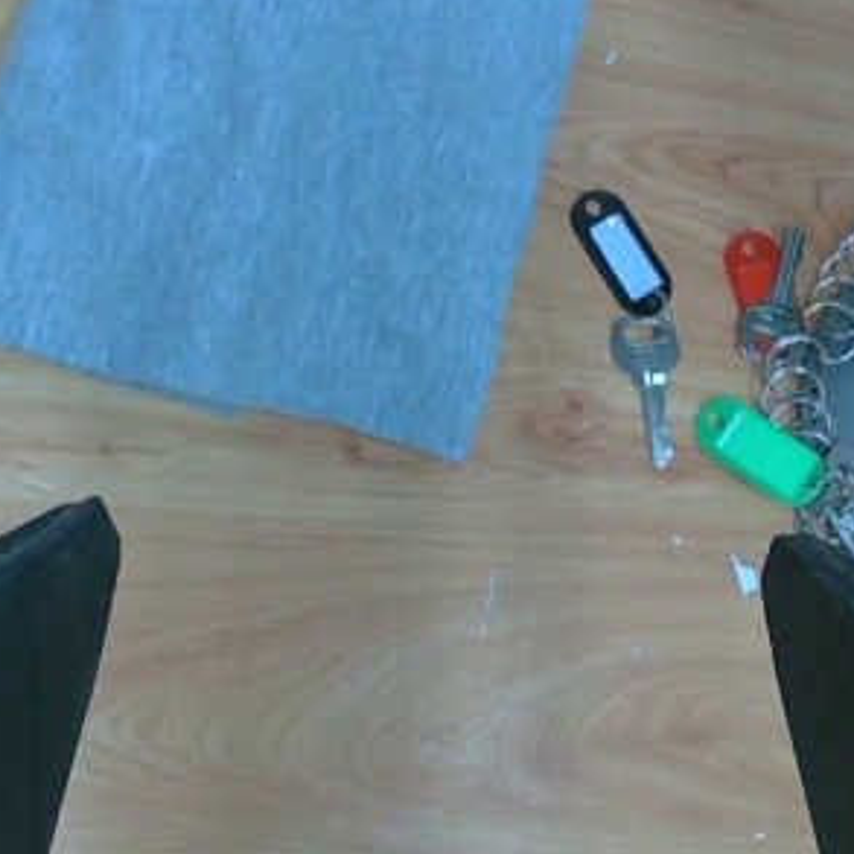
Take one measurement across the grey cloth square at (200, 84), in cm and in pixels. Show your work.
True size: about 16.6 cm
Endpoints: (15, 33), (538, 179)
Size in the image = sqrt((538 - 15)^2 + (179 - 33)^2) = 543 px
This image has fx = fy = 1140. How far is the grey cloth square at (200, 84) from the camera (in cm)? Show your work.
Depth = focal length * true size / size in the image = 1140 * 16.6 / 543 = 34.9 cm
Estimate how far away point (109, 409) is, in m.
0.346
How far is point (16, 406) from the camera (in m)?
0.339
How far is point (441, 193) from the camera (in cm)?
35.7
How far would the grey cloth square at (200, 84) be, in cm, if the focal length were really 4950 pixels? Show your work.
Depth = focal length * true size / size in the image = 4950 * 16.6 / 543 = 151.3 cm
